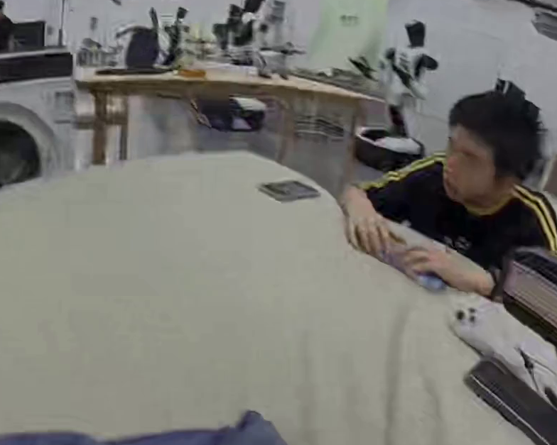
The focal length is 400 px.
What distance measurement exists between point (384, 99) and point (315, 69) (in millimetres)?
1392

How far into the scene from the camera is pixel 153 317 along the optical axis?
0.438 meters

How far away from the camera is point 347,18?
16.155ft

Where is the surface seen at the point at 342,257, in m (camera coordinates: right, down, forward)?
(0.105, 0.057, 0.669)

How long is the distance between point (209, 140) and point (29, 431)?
13.586 ft

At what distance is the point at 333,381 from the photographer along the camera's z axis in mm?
397

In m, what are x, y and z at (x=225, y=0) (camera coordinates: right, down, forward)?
(-0.790, -3.786, 6.259)

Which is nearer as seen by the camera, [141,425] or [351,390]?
[141,425]

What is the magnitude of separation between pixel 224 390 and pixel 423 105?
176.34 inches

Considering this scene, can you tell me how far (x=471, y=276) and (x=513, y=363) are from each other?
21.5 centimetres

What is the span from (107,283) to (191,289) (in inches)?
4.34

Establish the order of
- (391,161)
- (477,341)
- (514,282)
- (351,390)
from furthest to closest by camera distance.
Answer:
(391,161), (477,341), (351,390), (514,282)

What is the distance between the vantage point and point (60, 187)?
0.773 m

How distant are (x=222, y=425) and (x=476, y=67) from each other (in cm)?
581.2

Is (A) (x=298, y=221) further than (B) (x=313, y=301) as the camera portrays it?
Yes

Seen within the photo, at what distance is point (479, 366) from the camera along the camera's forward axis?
45.1 centimetres

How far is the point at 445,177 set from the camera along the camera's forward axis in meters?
0.873

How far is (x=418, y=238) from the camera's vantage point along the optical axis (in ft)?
2.750

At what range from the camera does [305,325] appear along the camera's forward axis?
0.479 meters

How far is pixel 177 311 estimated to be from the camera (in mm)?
458

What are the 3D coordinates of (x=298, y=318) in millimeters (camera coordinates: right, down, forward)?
(26, 117, 489)

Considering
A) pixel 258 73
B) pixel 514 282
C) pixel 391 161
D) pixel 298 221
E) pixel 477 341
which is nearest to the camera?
pixel 514 282

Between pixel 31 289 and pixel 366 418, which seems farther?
pixel 31 289
